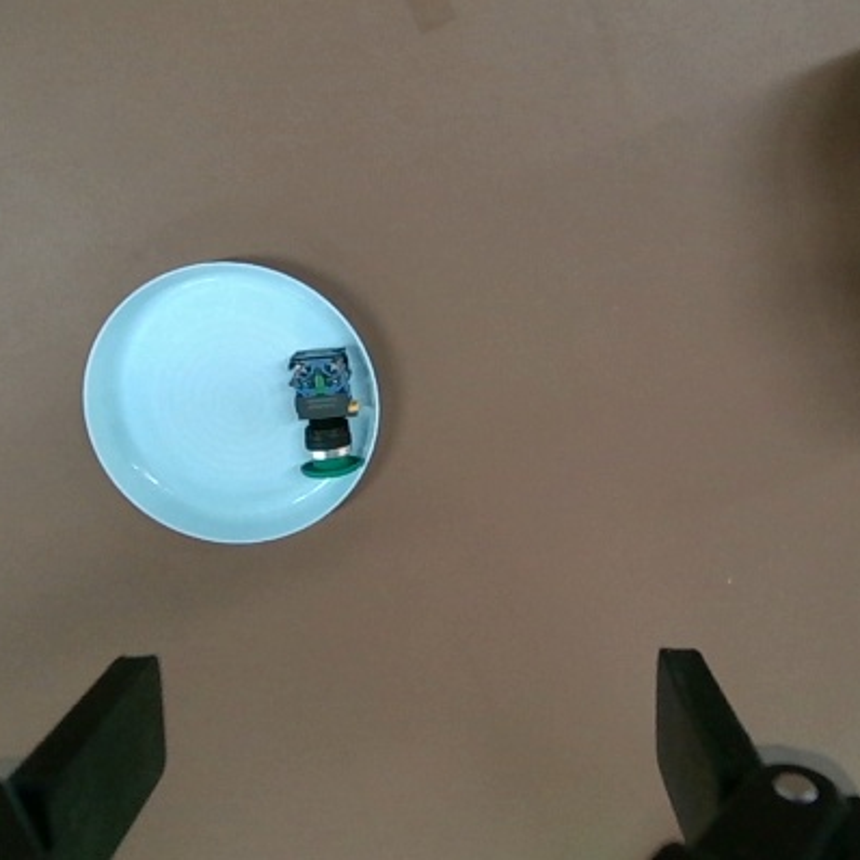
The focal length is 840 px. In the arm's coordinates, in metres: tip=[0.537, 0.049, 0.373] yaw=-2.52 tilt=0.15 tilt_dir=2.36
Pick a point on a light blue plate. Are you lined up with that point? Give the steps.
Light blue plate: at (193, 426)
Going straight down, the gripper lands at: (435, 309)
Error right in the image ~ -0.159 m
Error up in the image ~ -0.072 m
Image right, in the arm's axes = (cos(yaw), sin(yaw)) = (cos(-2.52), sin(-2.52)) = (-0.813, -0.582)
Image up, in the arm's axes = (-sin(yaw), cos(yaw)) = (0.582, -0.813)
Move = error right * image right + error up * image up = -0.159 * (-0.813, -0.582) + (-0.072) * (0.582, -0.813) = (0.087, 0.151) m
New position = tip + move = (0.537, 0.049) + (0.087, 0.151) = (0.624, 0.200) m
Distance to move = sqrt(0.087**2 + 0.151**2) = 0.174 m
Lined up (within 0.02 m)? 0.174 >= 0.02, so no
